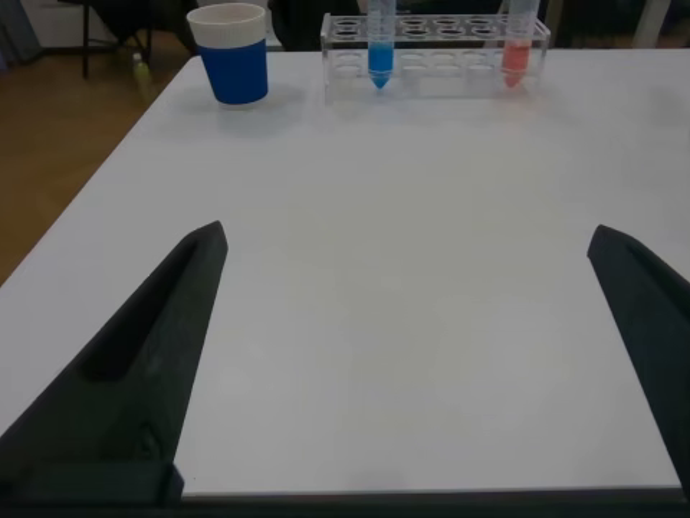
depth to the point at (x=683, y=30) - 280cm
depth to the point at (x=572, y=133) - 45cm
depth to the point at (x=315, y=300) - 30cm
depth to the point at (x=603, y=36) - 286cm
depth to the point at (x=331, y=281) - 31cm
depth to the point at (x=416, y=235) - 34cm
